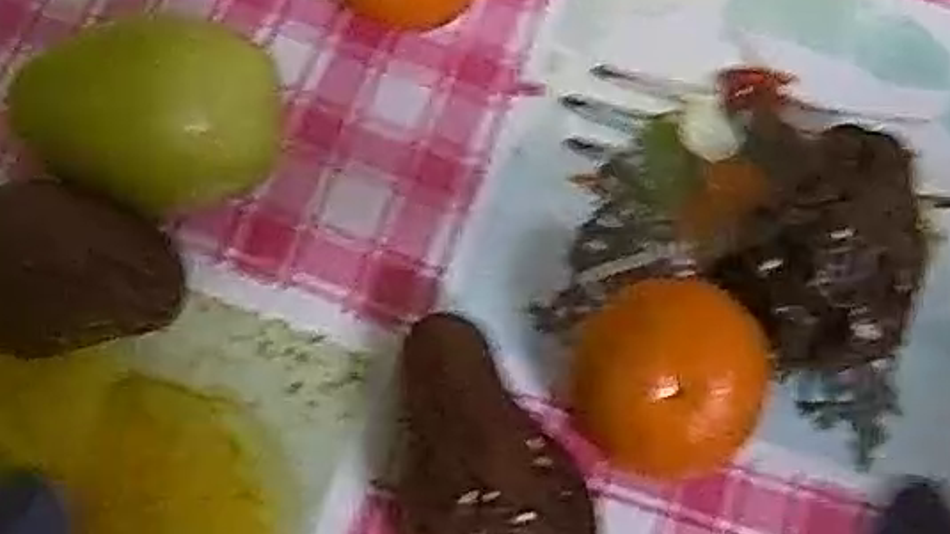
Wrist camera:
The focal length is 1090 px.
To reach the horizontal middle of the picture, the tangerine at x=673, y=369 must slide left.
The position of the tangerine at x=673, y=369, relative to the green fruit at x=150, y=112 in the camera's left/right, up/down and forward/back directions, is 3.6 inches to the right, 1.7 inches down and 0.2 inches back.
